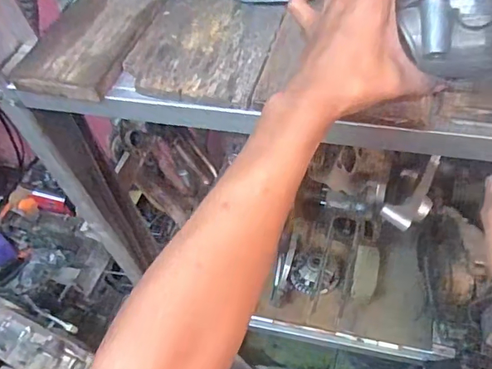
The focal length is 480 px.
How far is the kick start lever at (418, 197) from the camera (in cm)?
84.6
